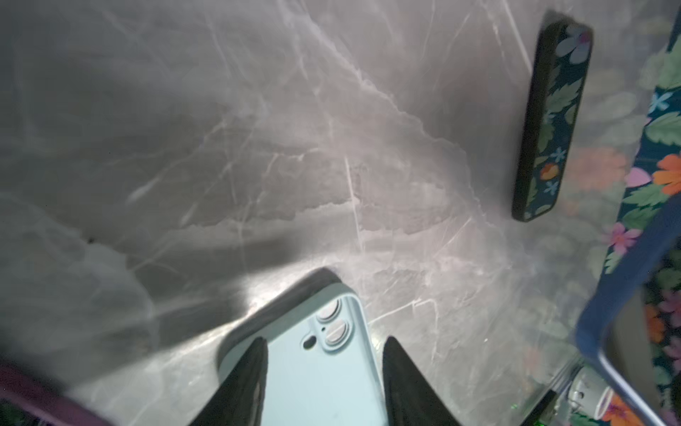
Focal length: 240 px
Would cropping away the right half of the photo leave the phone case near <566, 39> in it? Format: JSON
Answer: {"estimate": "no"}
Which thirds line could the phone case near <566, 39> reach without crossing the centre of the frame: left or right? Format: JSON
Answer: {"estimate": "right"}
